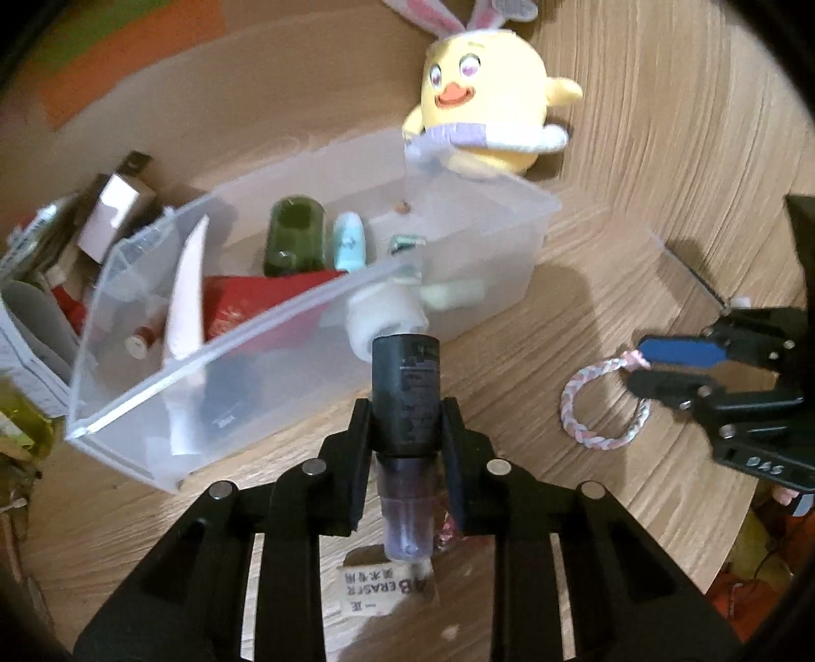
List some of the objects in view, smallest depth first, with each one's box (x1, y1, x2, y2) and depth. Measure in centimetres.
1. white tape roll: [346, 281, 429, 363]; 12.8 cm
2. white plastic knife: [163, 215, 209, 455]; 14.2 cm
3. red box: [203, 270, 345, 352]; 16.2 cm
4. green cylindrical container: [264, 196, 325, 277]; 18.6 cm
5. yellow plush toy: [384, 0, 583, 173]; 21.9 cm
6. clear plastic box: [68, 130, 559, 491]; 23.3 cm

